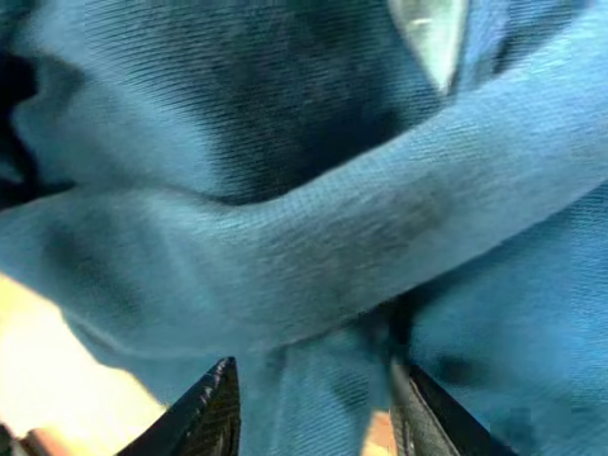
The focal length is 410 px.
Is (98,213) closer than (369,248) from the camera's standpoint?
No

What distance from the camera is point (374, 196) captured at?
7.4 cm

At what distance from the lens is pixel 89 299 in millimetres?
113

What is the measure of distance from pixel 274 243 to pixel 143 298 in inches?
1.83

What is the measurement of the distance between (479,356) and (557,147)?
2.05 inches

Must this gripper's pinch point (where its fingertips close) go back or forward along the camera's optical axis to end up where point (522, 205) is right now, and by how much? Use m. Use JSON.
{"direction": "back", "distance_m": 0.023}

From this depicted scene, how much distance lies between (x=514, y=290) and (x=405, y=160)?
4.1 cm

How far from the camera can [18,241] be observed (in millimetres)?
113

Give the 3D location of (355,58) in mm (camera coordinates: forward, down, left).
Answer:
(85, -35, -11)

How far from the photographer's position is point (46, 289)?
0.12m

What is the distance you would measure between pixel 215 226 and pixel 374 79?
0.148 ft

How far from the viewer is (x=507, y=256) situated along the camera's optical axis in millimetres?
86

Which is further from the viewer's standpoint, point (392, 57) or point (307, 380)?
point (307, 380)

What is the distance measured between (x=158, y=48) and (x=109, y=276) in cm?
6.0

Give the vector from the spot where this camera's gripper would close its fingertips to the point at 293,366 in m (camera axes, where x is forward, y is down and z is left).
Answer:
(0.014, 0.002, 0.007)

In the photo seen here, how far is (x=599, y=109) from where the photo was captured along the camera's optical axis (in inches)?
2.47

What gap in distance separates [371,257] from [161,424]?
4.6 centimetres

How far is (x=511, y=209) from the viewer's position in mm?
73

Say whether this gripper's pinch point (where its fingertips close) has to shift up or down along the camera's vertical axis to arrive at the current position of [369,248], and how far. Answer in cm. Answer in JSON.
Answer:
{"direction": "up", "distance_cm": 3.1}

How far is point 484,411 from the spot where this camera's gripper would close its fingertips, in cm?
4.1

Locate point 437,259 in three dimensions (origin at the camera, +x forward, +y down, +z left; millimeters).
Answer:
(80, 6, -26)

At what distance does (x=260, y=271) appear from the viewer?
8.4 cm

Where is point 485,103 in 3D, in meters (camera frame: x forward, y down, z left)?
(0.069, -0.021, -0.031)

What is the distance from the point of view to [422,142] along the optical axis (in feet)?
0.24

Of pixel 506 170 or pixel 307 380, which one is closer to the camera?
pixel 506 170
